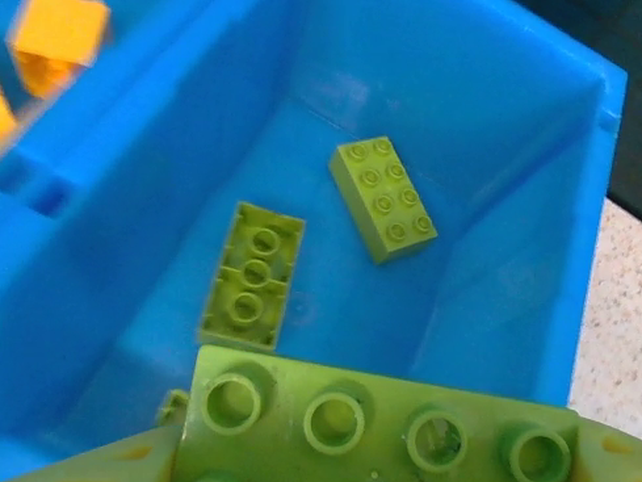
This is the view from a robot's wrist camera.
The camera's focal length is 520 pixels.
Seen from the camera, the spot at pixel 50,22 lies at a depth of twenty-four centimetres.
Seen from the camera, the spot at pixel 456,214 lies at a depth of twenty-nine centimetres.
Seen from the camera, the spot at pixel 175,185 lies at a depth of twenty centimetres.
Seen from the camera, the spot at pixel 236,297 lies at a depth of twenty-two centimetres.
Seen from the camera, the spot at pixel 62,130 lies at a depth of fourteen centimetres.
